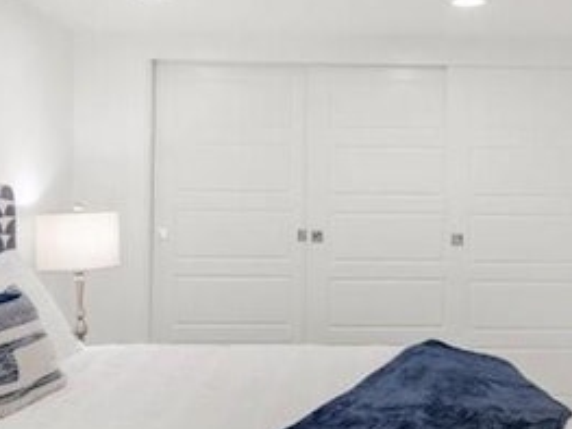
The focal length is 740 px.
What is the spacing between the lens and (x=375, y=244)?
4365mm

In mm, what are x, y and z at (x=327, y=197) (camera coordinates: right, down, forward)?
(260, -110, 4374)

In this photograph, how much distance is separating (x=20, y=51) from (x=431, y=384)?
8.22 ft

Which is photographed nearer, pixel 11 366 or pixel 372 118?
pixel 11 366

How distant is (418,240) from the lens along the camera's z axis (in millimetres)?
4337

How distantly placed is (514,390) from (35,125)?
266cm

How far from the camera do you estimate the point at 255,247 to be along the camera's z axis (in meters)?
4.43

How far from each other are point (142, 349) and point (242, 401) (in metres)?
0.89

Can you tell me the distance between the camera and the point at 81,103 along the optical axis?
14.4 feet

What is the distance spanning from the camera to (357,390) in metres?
2.39

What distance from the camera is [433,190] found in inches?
170

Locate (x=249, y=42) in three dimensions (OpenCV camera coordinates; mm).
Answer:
(-201, -1005, 4277)

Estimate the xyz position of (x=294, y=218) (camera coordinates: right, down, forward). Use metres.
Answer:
(0.07, 0.02, 4.39)

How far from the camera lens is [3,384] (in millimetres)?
2379

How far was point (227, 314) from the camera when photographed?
4.46 metres

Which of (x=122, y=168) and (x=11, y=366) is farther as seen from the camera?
(x=122, y=168)

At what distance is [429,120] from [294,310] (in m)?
1.38

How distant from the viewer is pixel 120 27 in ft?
13.7

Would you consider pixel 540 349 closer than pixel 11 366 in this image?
No

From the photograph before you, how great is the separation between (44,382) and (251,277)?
6.49ft

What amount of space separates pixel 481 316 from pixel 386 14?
1.87m
